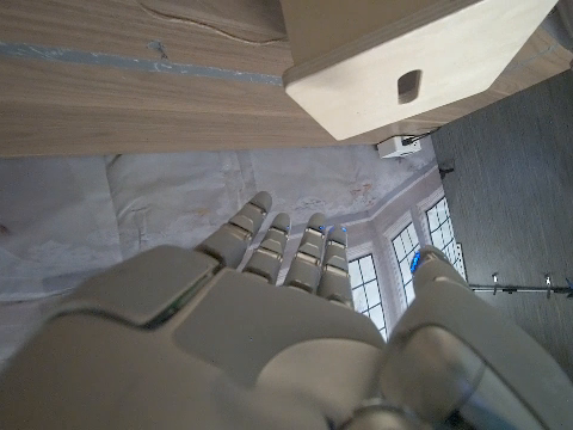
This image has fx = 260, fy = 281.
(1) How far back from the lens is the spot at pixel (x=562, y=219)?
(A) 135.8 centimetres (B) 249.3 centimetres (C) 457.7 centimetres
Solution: A
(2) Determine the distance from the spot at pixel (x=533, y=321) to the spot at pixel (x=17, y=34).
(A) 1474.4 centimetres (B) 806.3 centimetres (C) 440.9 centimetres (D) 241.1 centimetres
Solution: D
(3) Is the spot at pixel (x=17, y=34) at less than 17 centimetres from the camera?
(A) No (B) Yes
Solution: A
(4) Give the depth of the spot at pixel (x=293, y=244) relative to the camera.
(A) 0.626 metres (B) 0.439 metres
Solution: A
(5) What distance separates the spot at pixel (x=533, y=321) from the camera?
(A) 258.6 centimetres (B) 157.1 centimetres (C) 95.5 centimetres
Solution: B
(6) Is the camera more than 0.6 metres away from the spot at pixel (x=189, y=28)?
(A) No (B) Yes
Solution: A
